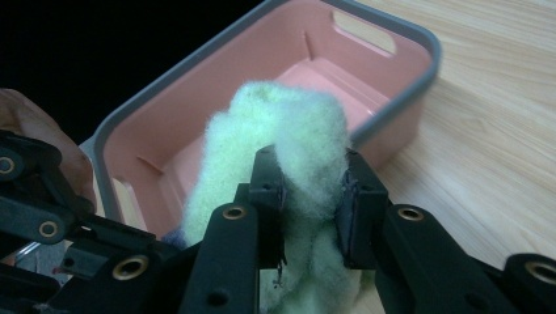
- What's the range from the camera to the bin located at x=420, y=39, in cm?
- 20.6 centimeters
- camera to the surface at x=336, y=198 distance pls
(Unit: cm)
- 8.4 centimeters
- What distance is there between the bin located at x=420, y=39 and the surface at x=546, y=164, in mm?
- 135 millimeters
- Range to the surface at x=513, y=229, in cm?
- 19.9 centimeters
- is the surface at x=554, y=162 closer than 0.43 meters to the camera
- yep
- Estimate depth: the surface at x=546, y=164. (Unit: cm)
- 21.4 centimeters
